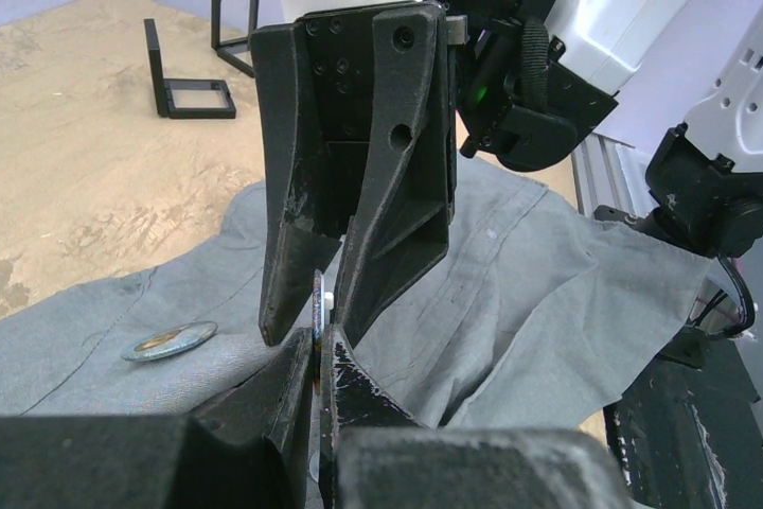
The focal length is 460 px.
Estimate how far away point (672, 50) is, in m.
0.56
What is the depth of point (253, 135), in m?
0.48
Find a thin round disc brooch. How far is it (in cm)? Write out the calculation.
Position in the image: (163, 345)
Edge pixels: (123, 358), (216, 327)
Apparent size = √((216 − 123)² + (358 − 327)²) = 98 px
Physical size ≈ 5.8 cm
Depth = focal length × physical size ÷ apparent size = 460 × 5.8 ÷ 98 = 27.2 cm
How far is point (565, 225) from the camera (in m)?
0.46
